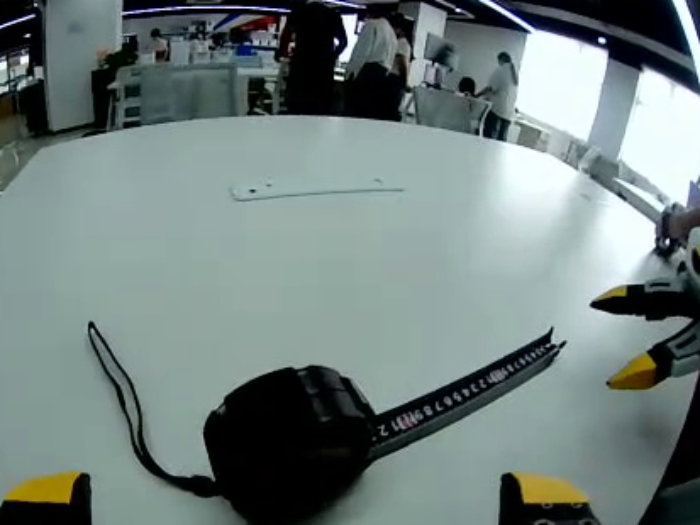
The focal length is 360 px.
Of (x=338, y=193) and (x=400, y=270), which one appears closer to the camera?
(x=400, y=270)

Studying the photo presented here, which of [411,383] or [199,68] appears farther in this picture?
[199,68]

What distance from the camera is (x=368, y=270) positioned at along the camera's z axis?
38.3 centimetres

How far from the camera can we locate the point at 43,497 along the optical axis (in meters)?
0.055

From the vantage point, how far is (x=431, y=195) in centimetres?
62.5

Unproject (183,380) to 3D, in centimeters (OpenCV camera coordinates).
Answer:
(-11.9, 8.3, 22.7)

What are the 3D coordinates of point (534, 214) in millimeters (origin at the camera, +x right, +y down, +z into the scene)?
(400, -115, 698)

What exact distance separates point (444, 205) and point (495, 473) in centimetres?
46.4

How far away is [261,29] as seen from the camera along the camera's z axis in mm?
5095

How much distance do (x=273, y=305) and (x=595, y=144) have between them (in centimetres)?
536.2

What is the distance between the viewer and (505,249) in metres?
0.504

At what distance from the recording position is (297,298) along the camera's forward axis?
0.324 meters

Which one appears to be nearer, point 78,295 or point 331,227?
point 78,295

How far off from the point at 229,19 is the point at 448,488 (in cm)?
667.9

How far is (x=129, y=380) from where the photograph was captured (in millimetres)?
214

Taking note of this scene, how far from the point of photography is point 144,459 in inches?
6.64

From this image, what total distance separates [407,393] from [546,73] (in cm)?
588.8
